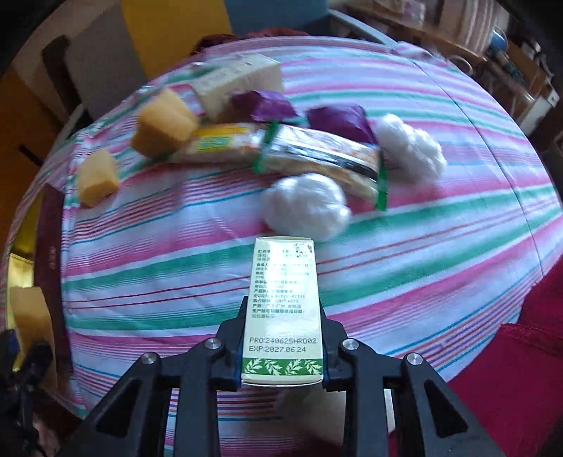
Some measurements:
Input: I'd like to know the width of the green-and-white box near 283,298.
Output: The green-and-white box near 283,298 has a width of 30 millimeters.
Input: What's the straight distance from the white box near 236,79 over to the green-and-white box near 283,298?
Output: Measured in 3D, the distance from the white box near 236,79 to the green-and-white box near 283,298 is 221 millimeters.
